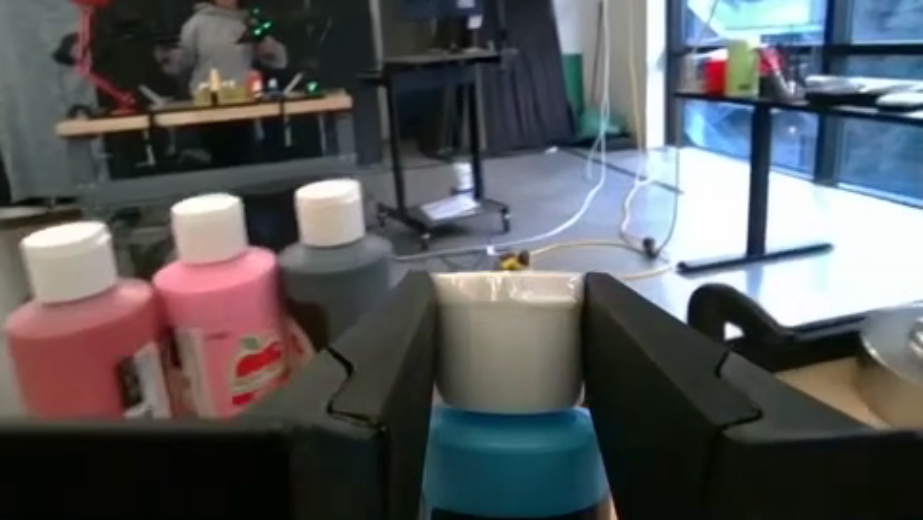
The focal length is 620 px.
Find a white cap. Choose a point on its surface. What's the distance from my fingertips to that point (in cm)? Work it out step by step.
Where the fingertips would meet: pixel (504, 300), depth ≈ 11.0 cm
White cap: pixel (67, 250), depth ≈ 21.6 cm
Ahead = object depth - fingertip depth = 21.6 - 11.0 = 10.6 cm
Right of the fingertips ≈ -14.4 cm
Down from the fingertips ≈ 0.1 cm
Straight-line distance = sqrt(ahead^2 + right^2 + down^2) = sqrt(10.6^2 + (-14.4)^2 + 0.1^2) = 17.9 cm
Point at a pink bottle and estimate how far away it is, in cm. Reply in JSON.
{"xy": [84, 336], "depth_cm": 21.5}
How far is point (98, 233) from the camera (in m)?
0.225
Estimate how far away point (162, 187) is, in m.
2.649
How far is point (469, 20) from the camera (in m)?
3.114
